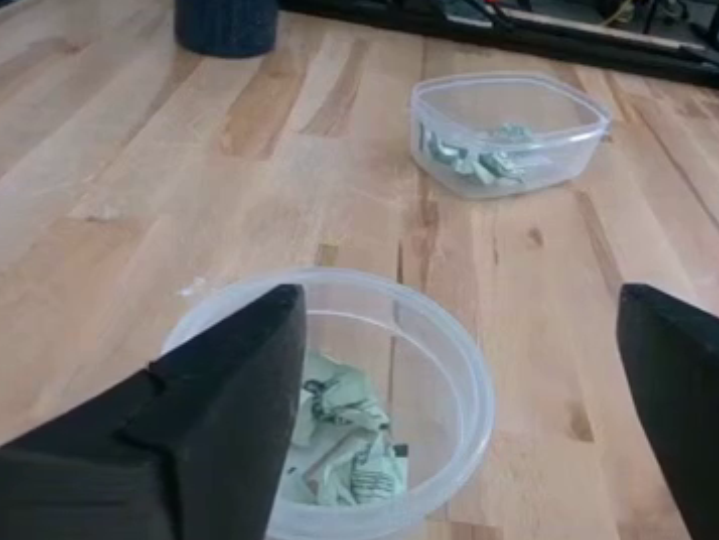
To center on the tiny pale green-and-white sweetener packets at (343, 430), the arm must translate left.
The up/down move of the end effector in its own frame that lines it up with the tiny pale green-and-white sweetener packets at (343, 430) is 10 cm down.
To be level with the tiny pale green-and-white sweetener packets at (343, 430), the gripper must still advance 10 cm.
